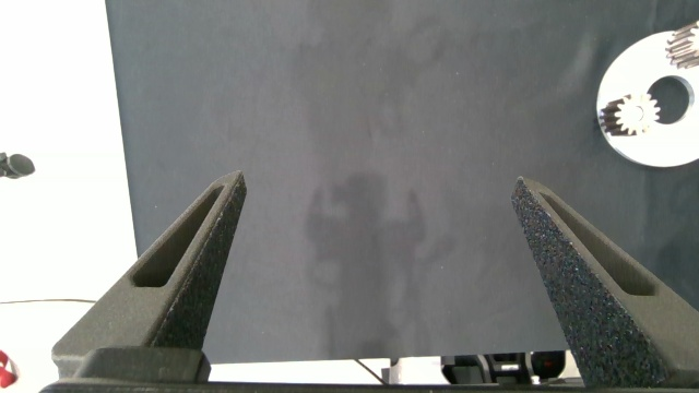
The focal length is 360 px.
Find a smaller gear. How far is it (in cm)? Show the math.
Position in the image: (629, 114)
Edges: (629, 95), (629, 134)
Span in the image = 134 − 95 = 39 px
Physical span ≈ 4.0 cm
Distance = focal length × physical span ÷ span in the image = 360 × 4.0 ÷ 39 = 36.9 cm
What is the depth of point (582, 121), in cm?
39.2
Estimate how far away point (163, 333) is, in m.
0.069
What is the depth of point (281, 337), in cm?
42.2
